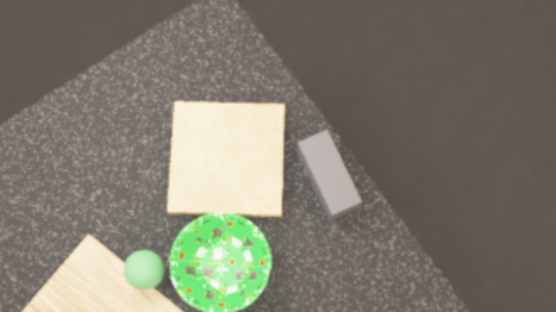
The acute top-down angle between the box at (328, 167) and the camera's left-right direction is 66°.
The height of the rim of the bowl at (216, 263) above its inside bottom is 5.8 centimeters.
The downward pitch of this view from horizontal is 75°.
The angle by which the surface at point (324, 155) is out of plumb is 90°.
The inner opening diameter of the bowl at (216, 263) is 16.2 centimeters.
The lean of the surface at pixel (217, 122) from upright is 90°.
